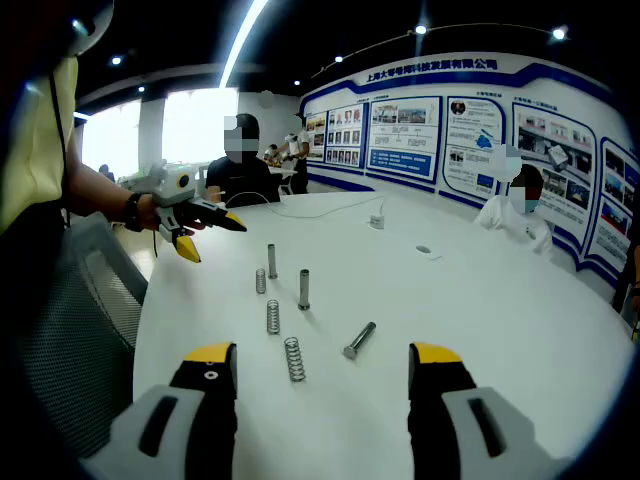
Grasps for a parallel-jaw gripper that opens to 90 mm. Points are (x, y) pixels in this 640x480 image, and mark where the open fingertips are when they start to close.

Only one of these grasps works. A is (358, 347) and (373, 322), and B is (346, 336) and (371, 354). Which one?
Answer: B

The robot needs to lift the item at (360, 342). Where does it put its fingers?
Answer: [[350, 334], [373, 347]]

